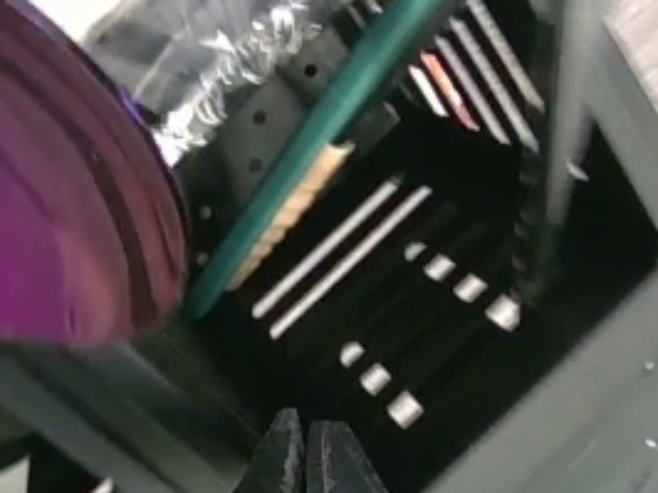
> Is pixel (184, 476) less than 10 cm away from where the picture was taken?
No.
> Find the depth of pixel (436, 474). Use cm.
~16.4 cm.
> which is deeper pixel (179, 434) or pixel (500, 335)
Pixel (500, 335).
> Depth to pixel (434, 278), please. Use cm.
~19.8 cm.
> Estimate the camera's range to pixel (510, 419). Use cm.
~16.3 cm.
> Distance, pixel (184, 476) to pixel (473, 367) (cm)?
~5.8 cm.
